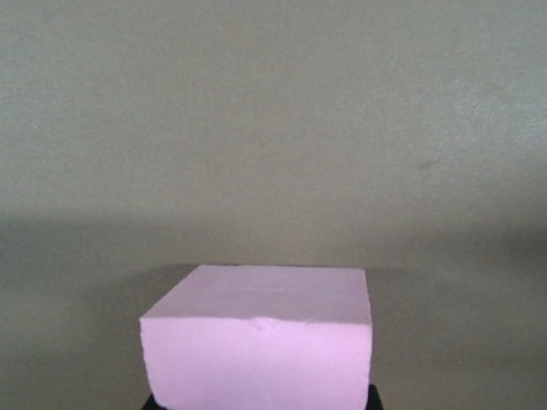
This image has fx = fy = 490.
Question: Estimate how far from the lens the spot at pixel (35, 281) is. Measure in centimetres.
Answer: 21.5

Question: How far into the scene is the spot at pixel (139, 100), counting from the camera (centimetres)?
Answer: 21.0

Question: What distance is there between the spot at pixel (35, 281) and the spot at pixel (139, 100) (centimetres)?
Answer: 9.0

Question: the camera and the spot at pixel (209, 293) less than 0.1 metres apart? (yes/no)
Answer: No.

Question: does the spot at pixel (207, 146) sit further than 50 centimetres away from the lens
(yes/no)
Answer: No.

